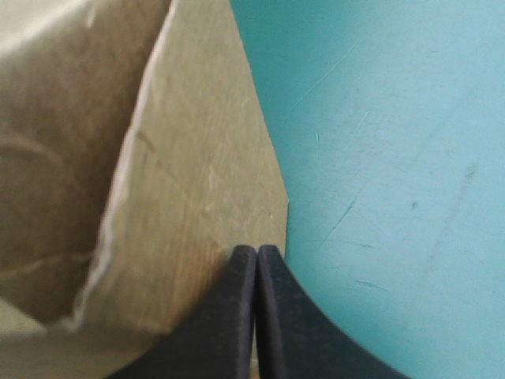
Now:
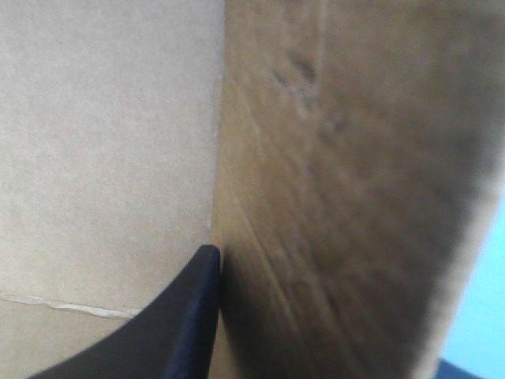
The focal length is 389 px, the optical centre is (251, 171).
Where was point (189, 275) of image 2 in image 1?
on the gripper
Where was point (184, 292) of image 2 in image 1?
on the gripper
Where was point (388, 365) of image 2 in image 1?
on the gripper
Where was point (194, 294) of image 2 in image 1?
on the gripper
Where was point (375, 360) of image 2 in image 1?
on the gripper
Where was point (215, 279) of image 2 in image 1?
on the gripper
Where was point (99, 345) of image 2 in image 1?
on the gripper
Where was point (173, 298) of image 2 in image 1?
on the gripper
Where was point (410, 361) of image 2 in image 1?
on the gripper
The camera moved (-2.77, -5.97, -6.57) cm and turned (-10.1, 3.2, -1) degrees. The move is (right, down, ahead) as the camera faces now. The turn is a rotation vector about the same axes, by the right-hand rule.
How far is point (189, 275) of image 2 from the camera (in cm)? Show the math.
Same point in image 1: it moves with the camera, so can't triangulate
Depth ~ 9.7 cm
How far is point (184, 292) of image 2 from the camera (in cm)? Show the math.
Same point in image 1: it moves with the camera, so can't triangulate
Depth ~ 8.9 cm
